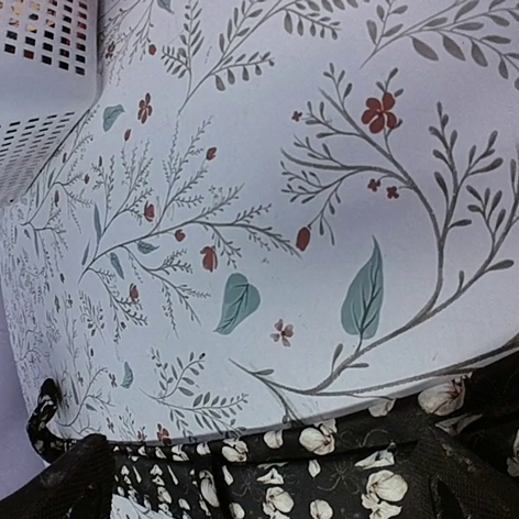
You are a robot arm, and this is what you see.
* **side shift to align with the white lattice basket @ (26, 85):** left 141 mm
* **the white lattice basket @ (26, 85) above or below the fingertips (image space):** above
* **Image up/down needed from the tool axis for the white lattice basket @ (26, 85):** up
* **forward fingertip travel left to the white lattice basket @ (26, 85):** 146 mm
